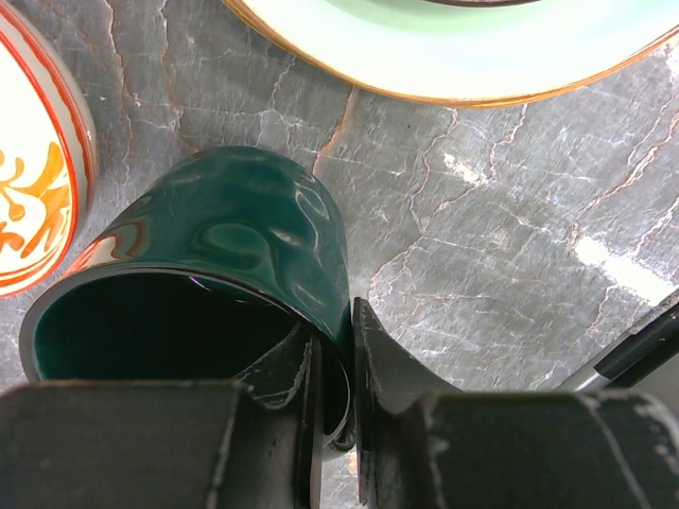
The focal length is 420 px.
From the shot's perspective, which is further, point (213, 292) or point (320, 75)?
point (213, 292)

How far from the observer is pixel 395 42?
0.122 metres

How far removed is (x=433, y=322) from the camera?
0.718ft

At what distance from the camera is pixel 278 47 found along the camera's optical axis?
0.514ft

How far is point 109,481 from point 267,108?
15.9cm

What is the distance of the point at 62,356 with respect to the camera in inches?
4.56

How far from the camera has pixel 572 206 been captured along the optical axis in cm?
18.3

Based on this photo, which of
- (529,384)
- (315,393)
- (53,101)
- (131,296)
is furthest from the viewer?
(529,384)

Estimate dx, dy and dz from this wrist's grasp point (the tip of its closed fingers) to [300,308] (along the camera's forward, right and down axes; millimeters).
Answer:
(-49, -9, -6)

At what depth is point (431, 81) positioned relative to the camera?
126mm

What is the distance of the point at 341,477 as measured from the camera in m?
0.293

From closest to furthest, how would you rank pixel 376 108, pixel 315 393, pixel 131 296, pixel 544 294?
pixel 315 393 → pixel 131 296 → pixel 376 108 → pixel 544 294

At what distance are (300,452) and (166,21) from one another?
15.8 centimetres

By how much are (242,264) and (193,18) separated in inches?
4.36

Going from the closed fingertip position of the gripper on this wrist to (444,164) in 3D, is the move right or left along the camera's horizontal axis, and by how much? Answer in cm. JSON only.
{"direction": "right", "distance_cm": 4.3}

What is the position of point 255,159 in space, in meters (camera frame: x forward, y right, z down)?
(0.152, -0.033, -0.035)

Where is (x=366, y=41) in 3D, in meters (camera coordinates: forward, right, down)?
(0.123, 0.006, -0.064)

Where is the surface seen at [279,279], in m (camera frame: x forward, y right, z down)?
(0.100, -0.016, 0.006)

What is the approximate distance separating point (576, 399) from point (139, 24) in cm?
18.4

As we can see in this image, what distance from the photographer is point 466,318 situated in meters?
0.217

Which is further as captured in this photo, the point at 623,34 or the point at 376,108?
the point at 376,108

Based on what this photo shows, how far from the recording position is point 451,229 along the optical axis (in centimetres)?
19.1

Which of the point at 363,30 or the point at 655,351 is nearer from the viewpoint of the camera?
the point at 363,30

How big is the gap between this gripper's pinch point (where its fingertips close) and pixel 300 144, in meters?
0.072

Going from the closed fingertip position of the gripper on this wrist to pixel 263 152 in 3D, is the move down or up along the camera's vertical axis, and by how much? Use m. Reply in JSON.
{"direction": "up", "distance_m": 0.060}

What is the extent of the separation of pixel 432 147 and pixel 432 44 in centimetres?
5.5
